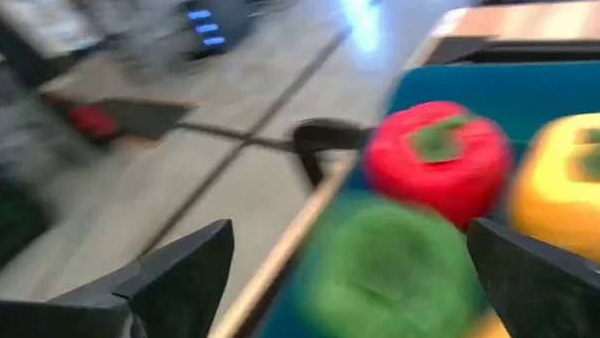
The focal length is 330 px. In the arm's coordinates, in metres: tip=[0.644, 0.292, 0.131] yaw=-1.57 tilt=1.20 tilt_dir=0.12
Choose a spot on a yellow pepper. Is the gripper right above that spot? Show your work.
Yellow pepper: pixel (574, 187)
Spot straight below the gripper: (374, 294)
Offset right in the image ≈ 0.095 m
Offset up in the image ≈ 0.035 m
Image right, in the arm's axes = (cos(yaw), sin(yaw)) = (cos(-1.57), sin(-1.57)) = (0.001, -1.000)
Image up, in the arm's axes = (-sin(yaw), cos(yaw)) = (1.000, 0.001)
Move = offset right × image right + offset up × image up = 0.095 × (0.001, -1.000) + 0.035 × (1.000, 0.001) = (0.035, -0.095) m
Goal = tip + move = (0.644, 0.292) + (0.035, -0.095) = (0.679, 0.197) m
Distance to move = √(0.035² + (-0.095)²) = 0.101 m
Lined up (within 0.02 m)? 0.101 ≥ 0.02, so no
